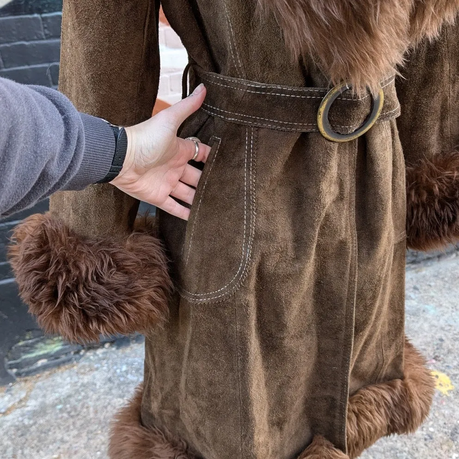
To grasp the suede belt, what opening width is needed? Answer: About 5.1 cm.
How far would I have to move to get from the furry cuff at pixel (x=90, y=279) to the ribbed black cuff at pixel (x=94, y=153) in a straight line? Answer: About 18.0 cm.
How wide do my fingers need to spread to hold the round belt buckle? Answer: About 8.3 cm.
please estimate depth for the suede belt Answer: About 78.6 cm.
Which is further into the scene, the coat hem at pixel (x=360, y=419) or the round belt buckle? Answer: The coat hem.
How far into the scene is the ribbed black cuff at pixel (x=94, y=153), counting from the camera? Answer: About 73.9 cm.
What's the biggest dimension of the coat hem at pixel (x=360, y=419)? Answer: About 49.6 cm.
